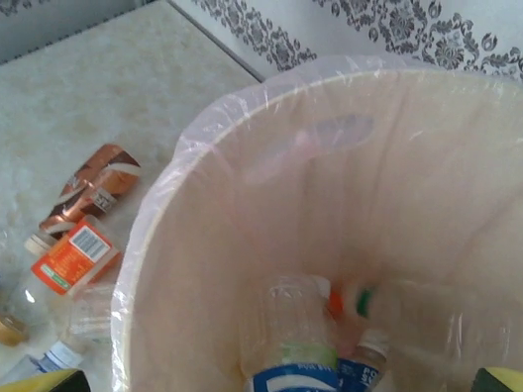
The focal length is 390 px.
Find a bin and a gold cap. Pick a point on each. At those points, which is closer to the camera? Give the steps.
Bin: at (341, 168), depth: about 25.9 cm
Gold cap: at (1, 327), depth: about 40.0 cm
Compare the depths: 25.9 < 40.0
Closer to the camera: bin
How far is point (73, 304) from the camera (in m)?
0.444
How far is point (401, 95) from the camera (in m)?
0.218
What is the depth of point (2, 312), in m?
0.445
